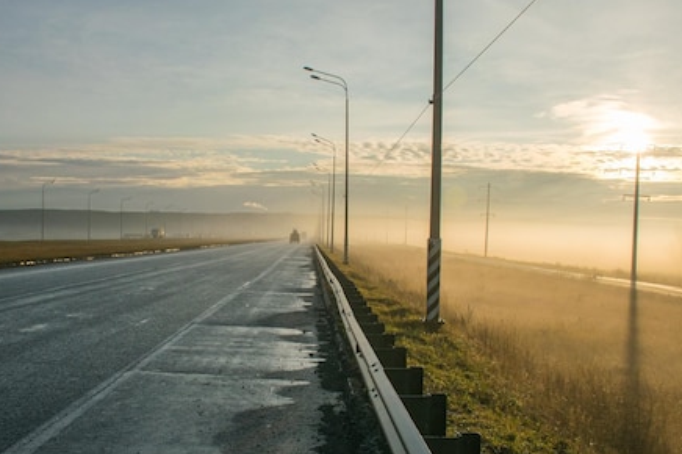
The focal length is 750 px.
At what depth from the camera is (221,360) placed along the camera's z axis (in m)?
10.3

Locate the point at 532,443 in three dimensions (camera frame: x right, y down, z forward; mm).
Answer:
(1655, 1883, 6625)

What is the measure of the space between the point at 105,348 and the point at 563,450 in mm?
6912

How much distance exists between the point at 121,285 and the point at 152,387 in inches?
626

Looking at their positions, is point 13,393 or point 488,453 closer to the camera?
point 488,453

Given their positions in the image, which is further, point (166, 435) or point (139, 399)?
point (139, 399)

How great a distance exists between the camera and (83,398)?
752 centimetres

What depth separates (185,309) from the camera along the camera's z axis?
1701 centimetres

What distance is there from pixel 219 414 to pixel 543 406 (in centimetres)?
417

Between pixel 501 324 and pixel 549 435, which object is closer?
pixel 549 435

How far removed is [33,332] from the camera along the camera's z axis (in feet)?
39.9

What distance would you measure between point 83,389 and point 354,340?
329 cm

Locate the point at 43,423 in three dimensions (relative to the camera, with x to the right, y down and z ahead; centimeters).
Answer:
(-264, 174, 643)

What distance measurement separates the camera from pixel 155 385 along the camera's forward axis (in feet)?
27.4

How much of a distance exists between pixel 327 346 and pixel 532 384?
3.20 m

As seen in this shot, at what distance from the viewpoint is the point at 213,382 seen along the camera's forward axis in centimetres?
873

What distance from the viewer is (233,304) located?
18570mm

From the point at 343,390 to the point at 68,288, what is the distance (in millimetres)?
15331

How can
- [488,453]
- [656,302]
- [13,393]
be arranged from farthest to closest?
[656,302]
[13,393]
[488,453]

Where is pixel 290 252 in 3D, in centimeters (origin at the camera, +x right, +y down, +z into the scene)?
(-492, 250, 7199)

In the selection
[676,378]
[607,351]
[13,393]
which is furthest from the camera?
[607,351]

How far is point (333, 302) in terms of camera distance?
686 inches

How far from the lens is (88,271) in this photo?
31.3 meters
